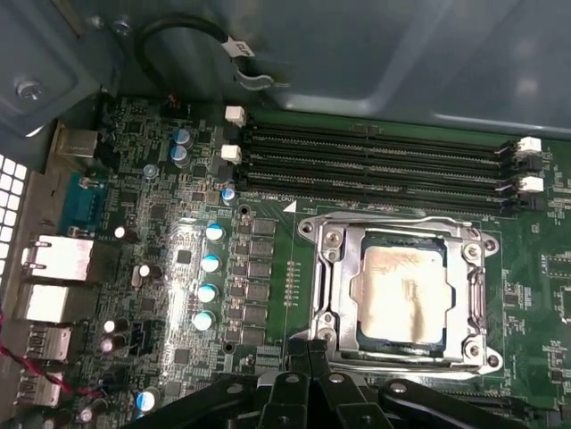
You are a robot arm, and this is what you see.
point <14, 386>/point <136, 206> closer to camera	Point <14, 386>.
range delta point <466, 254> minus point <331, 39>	30 mm.
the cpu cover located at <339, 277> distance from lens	168 mm.
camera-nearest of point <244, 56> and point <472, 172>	Point <244, 56>.
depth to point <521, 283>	177 mm.
